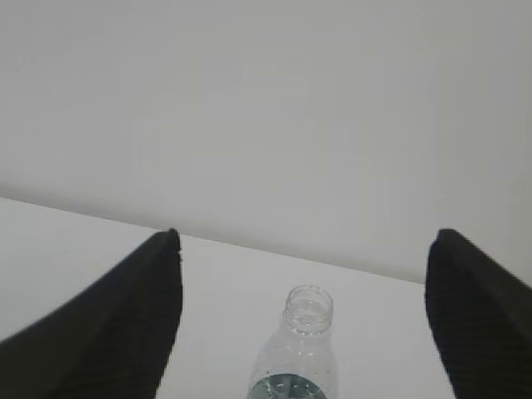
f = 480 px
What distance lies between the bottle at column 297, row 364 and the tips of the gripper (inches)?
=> 7.7
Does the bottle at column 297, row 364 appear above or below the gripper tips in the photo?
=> below
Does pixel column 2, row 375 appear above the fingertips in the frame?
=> no
